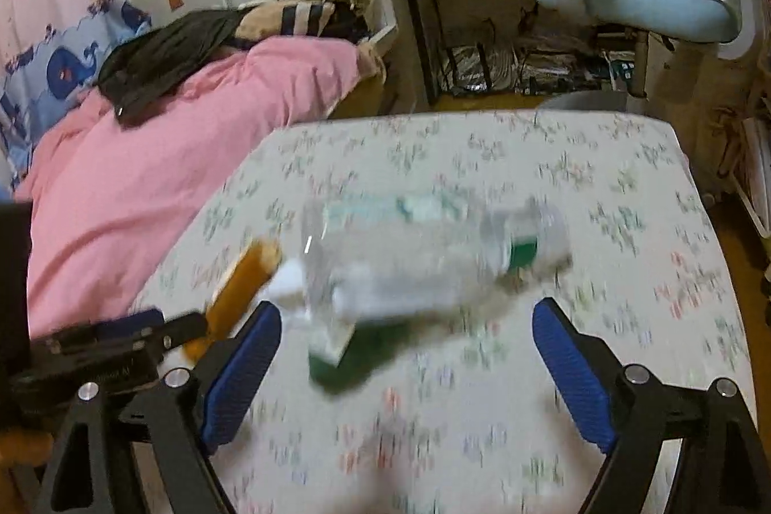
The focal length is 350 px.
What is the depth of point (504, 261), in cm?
19.1
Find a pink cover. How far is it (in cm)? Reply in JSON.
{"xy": [116, 196], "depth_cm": 32.6}
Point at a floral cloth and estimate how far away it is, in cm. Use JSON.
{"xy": [458, 461], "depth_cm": 14.3}
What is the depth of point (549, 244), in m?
0.204
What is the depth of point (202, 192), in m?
0.385
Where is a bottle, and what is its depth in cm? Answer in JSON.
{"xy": [379, 260], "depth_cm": 17.3}
